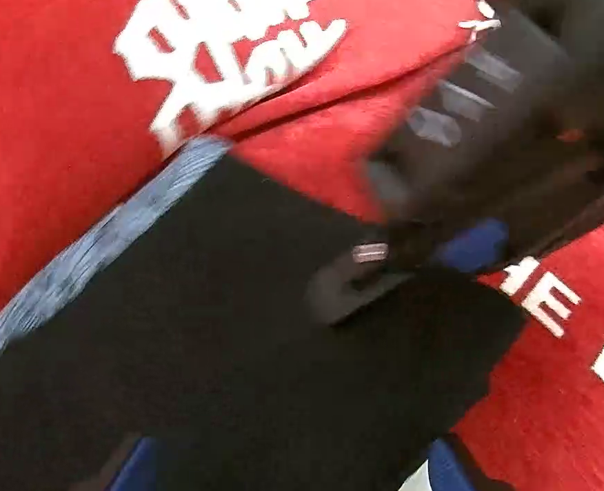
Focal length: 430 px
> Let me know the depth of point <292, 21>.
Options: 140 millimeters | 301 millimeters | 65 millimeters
301 millimeters
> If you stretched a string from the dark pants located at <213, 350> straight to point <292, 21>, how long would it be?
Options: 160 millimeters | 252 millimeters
252 millimeters
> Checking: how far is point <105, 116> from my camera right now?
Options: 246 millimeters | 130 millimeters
246 millimeters
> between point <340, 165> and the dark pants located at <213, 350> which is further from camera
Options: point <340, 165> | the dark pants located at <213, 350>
point <340, 165>
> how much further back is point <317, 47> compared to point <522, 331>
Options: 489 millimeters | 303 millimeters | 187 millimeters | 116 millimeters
116 millimeters
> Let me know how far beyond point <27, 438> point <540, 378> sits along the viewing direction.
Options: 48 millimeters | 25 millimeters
25 millimeters
